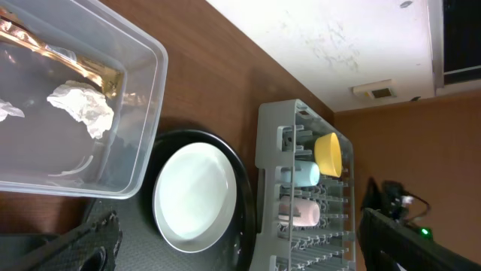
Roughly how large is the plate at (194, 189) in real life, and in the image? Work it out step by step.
Real size ≈ 18.8 cm
Edges: (189, 252), (200, 142)
Apparent size = sqrt((200 - 189)^2 + (252 - 142)^2) = 111 px
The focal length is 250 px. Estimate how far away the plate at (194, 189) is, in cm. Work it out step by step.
Distance = focal length * real size / apparent size = 250 * 18.8 / 111 = 42.3 cm
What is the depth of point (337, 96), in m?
0.94
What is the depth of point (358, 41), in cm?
62.1
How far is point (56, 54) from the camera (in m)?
0.26
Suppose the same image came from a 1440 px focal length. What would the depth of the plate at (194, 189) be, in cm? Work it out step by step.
Distance = focal length * real size / apparent size = 1440 * 18.8 / 111 = 243.9 cm
